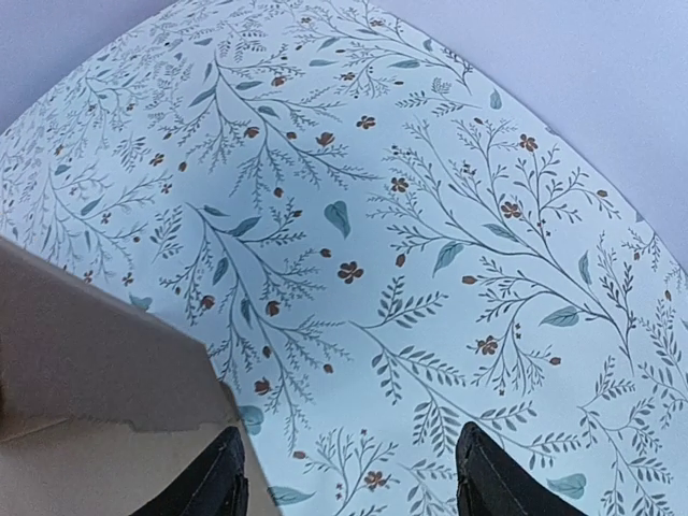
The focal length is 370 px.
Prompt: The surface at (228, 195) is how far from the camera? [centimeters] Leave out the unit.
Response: 30

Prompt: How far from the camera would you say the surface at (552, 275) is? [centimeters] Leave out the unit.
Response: 24

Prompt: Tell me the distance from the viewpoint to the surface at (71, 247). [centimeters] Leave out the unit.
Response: 31

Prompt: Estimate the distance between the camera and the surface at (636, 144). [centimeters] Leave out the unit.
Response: 22

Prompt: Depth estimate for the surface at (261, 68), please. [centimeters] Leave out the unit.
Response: 37

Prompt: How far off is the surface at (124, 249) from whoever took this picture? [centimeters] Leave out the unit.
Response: 29

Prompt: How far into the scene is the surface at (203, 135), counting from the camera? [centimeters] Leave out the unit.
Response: 33

